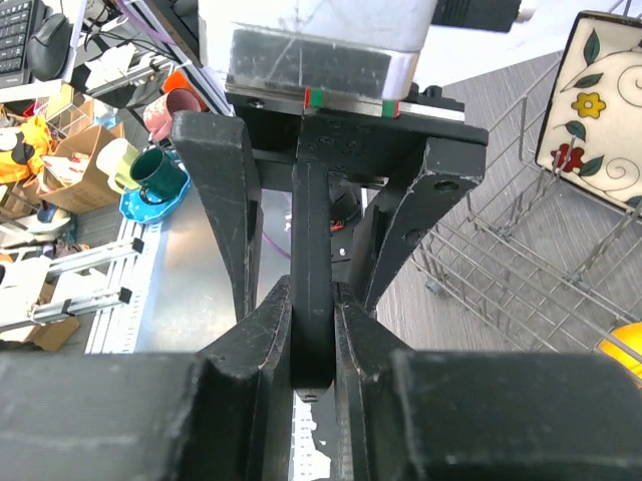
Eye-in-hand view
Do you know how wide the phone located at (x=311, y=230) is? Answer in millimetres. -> I'd estimate 12mm.
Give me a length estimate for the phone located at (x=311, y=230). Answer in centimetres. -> Maybe 7.5cm.
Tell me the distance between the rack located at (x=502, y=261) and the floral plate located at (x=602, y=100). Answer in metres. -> I'd say 0.223m.
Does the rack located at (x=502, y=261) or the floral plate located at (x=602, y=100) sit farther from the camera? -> The rack is farther.
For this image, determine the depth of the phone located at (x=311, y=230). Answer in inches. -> About 4.7in.
